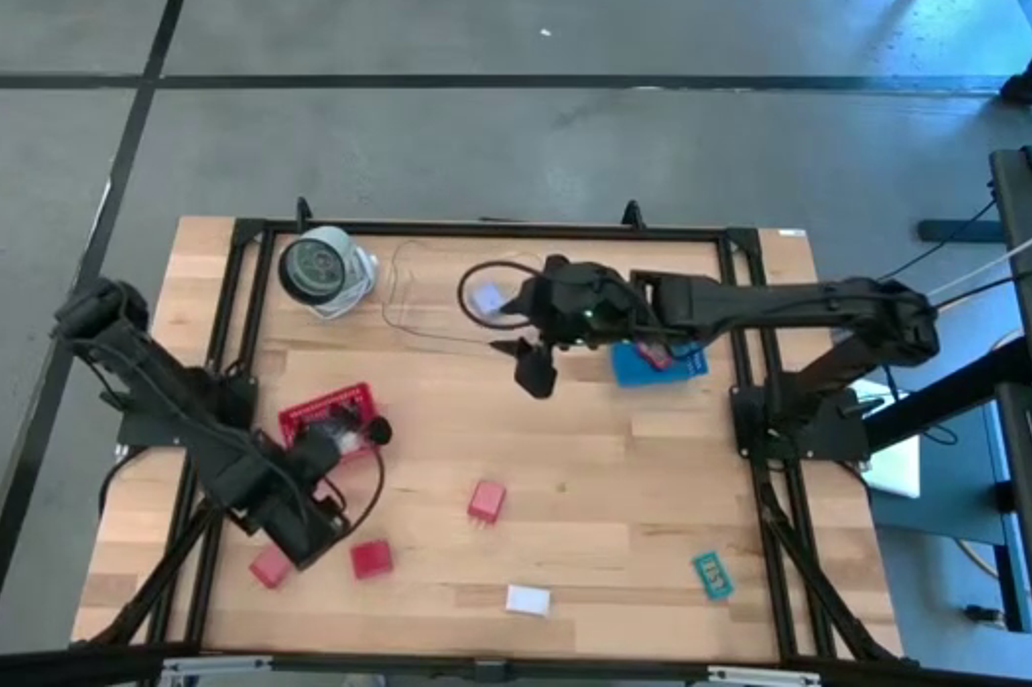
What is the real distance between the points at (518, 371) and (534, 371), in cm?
1.9
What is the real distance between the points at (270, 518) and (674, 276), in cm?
51.3
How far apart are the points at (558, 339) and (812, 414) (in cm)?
40.9
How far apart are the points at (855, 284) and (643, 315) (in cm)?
21.9
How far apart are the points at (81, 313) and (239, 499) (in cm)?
27.0
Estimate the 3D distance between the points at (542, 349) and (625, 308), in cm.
13.4
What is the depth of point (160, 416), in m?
0.631
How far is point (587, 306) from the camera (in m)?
0.662
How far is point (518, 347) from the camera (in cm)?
78.0
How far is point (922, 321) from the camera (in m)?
0.671
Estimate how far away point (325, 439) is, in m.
0.803
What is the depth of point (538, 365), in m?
0.756
